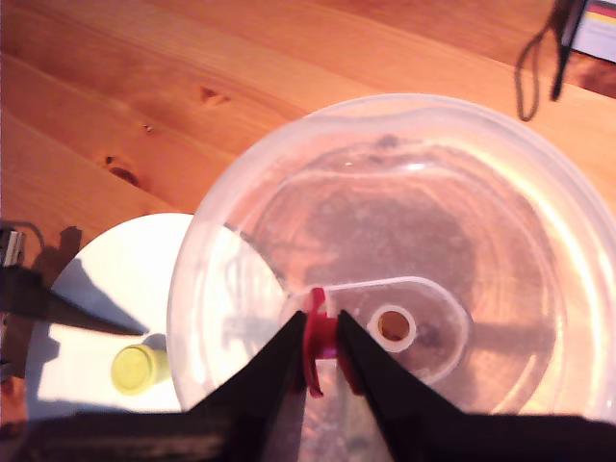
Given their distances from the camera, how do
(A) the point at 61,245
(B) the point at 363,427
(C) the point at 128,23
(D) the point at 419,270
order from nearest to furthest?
(B) the point at 363,427 < (D) the point at 419,270 < (A) the point at 61,245 < (C) the point at 128,23

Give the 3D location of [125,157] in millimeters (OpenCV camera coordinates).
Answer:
(-151, -59, 354)

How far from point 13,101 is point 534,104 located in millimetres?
432

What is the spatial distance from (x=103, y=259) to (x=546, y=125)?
314 mm

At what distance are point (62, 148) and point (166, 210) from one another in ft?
0.397

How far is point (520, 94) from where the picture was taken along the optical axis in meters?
0.282

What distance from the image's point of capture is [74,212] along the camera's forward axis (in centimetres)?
35.6

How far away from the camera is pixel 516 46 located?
0.289m

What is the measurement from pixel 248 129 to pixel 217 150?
0.096 feet

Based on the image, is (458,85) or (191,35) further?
(191,35)

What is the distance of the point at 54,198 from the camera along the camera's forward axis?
364mm

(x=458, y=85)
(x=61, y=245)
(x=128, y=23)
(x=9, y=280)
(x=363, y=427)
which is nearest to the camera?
(x=363, y=427)

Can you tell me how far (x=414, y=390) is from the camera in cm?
8.6

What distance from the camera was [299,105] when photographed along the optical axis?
0.323 meters

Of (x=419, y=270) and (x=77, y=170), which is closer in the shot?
(x=419, y=270)

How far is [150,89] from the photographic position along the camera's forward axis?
1.187 ft

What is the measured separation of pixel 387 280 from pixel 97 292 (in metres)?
0.219

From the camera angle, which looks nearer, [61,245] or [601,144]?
[601,144]

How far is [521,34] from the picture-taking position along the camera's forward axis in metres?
0.290

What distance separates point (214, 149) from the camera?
13.16 inches

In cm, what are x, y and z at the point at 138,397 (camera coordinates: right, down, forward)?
(-11.9, 11.3, 30.0)

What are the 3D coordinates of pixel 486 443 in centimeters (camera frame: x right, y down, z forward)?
(2.1, 2.6, 5.3)

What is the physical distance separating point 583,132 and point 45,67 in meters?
0.436
